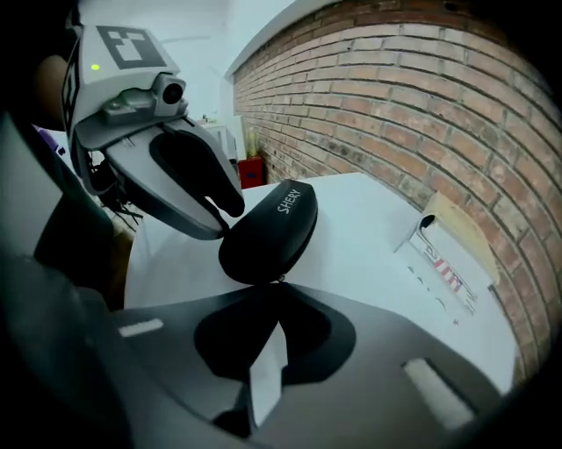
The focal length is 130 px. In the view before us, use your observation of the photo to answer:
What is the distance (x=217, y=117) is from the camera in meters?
1.637

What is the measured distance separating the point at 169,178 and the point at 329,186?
303 mm

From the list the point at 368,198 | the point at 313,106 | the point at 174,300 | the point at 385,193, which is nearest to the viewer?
the point at 174,300

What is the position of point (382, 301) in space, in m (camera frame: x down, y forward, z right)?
(0.096, 0.117, 0.118)

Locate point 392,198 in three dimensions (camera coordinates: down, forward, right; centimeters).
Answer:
(-5.5, 30.0, 30.5)

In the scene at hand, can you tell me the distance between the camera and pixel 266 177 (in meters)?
1.176

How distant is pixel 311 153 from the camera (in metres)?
0.606

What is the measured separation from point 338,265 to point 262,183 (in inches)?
45.54

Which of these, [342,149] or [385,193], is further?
[342,149]

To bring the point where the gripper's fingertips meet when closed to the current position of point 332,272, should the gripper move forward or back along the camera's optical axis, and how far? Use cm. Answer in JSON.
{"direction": "forward", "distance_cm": 3.9}

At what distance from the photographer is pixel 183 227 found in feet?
0.264

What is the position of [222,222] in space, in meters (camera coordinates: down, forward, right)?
(0.003, 0.096, -0.044)

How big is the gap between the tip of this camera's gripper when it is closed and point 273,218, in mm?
57

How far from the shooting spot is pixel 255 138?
965mm

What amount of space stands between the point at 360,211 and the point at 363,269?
0.130 meters

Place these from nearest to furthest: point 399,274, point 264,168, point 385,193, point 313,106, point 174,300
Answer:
point 174,300 → point 399,274 → point 385,193 → point 313,106 → point 264,168

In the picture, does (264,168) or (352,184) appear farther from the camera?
(264,168)

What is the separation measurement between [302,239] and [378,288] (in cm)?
11.7

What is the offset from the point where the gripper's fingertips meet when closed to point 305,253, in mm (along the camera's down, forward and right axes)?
(-9, 56, 38)

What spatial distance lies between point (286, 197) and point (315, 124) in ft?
1.884

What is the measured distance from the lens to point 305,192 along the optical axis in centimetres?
15.4

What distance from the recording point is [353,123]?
0.371 m

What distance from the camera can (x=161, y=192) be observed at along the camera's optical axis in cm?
6.4

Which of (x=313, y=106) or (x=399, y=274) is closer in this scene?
(x=399, y=274)

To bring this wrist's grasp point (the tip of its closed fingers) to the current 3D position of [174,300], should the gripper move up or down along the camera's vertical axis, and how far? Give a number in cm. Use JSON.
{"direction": "down", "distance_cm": 3.1}

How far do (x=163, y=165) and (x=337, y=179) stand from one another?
0.361m

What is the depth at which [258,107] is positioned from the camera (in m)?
0.939
